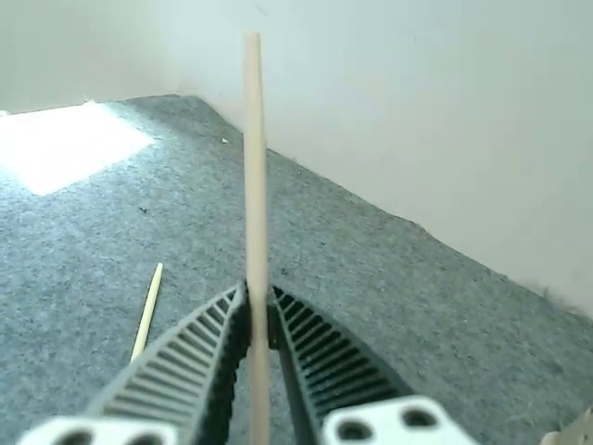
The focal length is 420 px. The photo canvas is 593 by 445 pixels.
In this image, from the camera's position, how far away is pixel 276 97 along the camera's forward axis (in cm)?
48.3

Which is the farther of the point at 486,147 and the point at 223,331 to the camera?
the point at 486,147

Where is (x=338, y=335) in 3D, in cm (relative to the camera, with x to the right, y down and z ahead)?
(1.2, 2.9, 10.4)

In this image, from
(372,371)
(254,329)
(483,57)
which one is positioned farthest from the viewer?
(483,57)

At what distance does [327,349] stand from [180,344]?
0.112 feet

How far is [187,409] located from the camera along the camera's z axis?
0.263 feet

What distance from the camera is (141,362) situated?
9.2 centimetres

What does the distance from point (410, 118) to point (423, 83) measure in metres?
0.03

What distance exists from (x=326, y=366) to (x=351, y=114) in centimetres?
38.8

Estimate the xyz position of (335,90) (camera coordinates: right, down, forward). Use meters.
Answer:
(0.048, -0.137, 0.448)

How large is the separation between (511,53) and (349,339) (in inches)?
13.65

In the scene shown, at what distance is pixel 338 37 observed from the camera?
0.42 m

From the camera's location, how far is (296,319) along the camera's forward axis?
0.11 m

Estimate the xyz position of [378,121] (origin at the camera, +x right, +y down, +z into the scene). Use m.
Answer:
(0.092, -0.101, 0.438)

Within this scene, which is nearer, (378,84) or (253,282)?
(253,282)

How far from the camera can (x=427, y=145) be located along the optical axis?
16.58 inches

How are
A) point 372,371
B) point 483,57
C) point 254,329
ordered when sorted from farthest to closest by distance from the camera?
1. point 483,57
2. point 254,329
3. point 372,371

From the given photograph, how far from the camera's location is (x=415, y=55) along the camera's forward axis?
1.290ft

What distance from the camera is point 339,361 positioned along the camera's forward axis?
95mm

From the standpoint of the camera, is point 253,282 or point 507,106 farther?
point 507,106

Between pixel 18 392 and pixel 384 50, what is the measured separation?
0.39 metres

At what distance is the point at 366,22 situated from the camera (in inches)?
15.91

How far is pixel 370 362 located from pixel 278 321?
3.2cm
